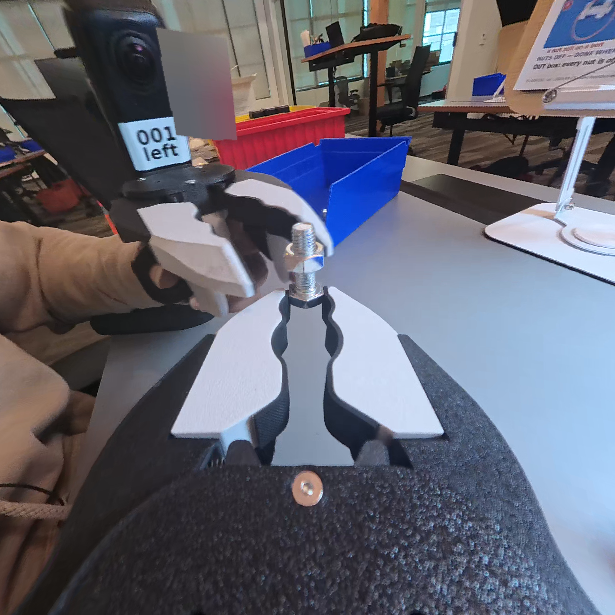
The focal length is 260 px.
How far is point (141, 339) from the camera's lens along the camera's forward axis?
1.026 feet

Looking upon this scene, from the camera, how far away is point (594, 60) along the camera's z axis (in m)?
0.257

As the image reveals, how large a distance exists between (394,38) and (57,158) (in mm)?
3121

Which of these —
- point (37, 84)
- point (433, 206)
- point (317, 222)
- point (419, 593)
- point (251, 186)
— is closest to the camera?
point (419, 593)

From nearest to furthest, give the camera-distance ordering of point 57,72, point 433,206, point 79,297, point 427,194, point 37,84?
point 79,297
point 433,206
point 427,194
point 57,72
point 37,84

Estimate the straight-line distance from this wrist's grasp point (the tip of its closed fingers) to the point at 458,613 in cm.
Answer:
12.1

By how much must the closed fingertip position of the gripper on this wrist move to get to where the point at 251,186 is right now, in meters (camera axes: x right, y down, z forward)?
(-0.035, -0.067, 0.017)

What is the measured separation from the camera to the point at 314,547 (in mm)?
42

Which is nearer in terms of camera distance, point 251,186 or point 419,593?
point 419,593

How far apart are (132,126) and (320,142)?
0.525 meters

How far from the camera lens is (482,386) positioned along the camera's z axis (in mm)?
213

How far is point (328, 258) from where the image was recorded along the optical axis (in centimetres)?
39.5

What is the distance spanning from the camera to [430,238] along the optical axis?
40.0 cm

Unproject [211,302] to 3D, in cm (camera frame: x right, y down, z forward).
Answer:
(-5.2, -0.3, 13.9)

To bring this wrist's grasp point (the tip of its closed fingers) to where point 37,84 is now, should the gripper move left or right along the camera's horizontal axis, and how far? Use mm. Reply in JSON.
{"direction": "left", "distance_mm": 4575}

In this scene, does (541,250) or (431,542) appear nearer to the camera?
(431,542)

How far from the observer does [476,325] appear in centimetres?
26.1

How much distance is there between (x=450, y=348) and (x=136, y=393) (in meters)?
0.308

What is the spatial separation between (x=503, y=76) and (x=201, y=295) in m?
2.604

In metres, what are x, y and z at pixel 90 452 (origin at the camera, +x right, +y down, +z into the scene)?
(-0.181, 0.121, 0.215)

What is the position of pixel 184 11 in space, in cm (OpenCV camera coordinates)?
(-230.1, -552.4, 480.8)

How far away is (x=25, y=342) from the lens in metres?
1.581

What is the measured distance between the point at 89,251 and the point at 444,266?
427 millimetres

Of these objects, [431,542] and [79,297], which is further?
[79,297]

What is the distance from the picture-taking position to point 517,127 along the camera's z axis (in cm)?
145.6

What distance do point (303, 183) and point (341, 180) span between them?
26.9 centimetres

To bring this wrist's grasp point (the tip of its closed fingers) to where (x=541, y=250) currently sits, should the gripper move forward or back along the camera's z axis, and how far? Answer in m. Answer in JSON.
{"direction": "forward", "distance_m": 0.188}
